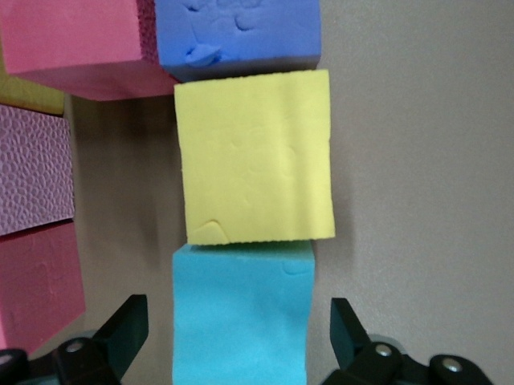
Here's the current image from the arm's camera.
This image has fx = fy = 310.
Lateral offset direction of the pink block at (42, 293) relative to the TCP: left or right? Use a full sentence.
Horizontally, the pink block at (42, 293) is offset from the gripper to the left.

To line the hand up with the light blue block at (243, 296), how far left or right, and how far up or down (m)? Use a full sentence.
Relative to where the gripper currently aims, the light blue block at (243, 296) lies 0.004 m right and 0.026 m up.

Relative to the hand, does the purple block at (36, 182) fall on the left or right? Use a full sentence.
To center on the purple block at (36, 182), the arm must translate left.

